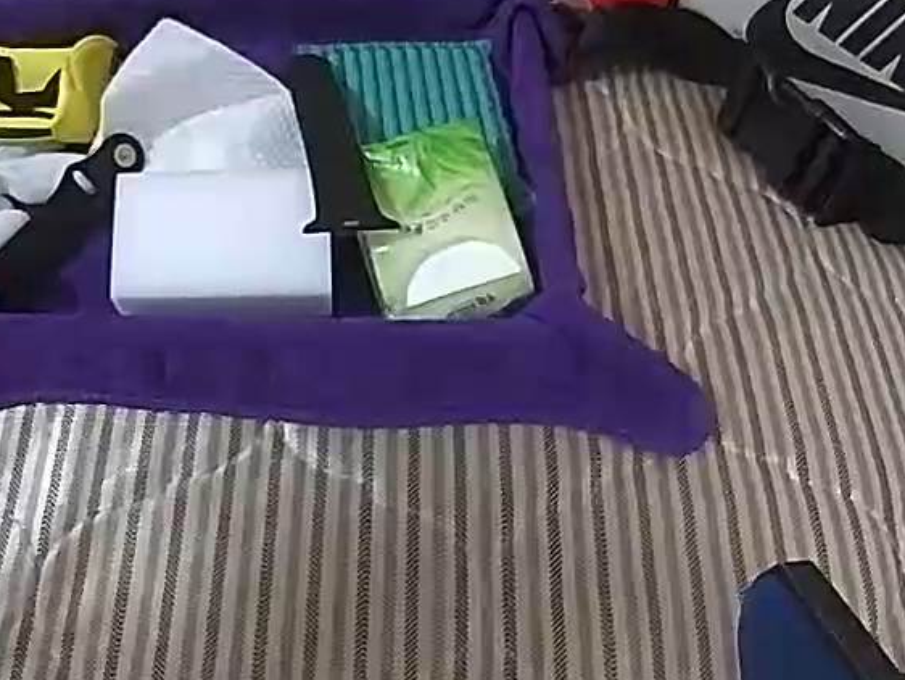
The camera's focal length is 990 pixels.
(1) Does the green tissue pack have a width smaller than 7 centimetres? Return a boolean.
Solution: true
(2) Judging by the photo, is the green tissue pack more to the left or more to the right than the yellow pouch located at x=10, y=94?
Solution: right
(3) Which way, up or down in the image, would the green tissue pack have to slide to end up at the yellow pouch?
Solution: up
